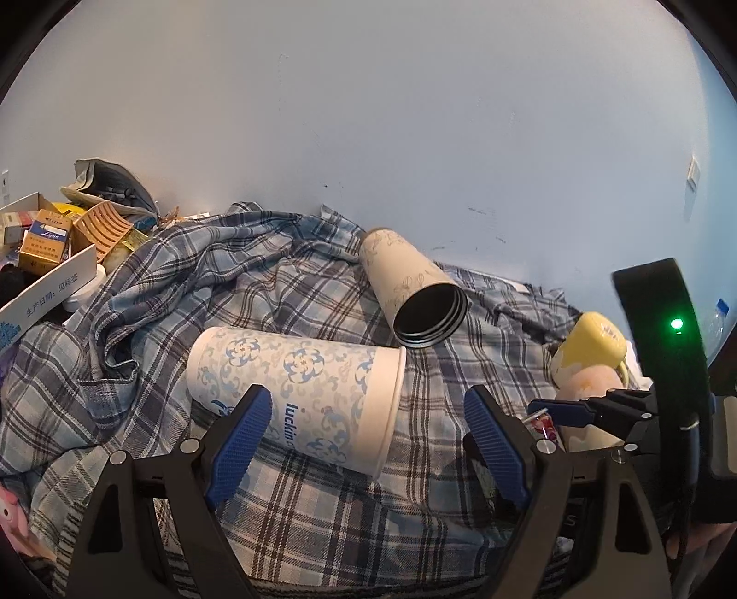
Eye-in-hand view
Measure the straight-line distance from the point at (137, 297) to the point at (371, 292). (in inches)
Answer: 10.5 inches
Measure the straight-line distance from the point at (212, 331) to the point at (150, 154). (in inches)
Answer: 17.1 inches
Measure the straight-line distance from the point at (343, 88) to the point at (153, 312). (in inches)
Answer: 14.7 inches
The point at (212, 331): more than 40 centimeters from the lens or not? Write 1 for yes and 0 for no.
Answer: 0
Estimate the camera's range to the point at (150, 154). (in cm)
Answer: 33.0 centimeters
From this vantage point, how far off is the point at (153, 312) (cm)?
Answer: 19.0 centimeters
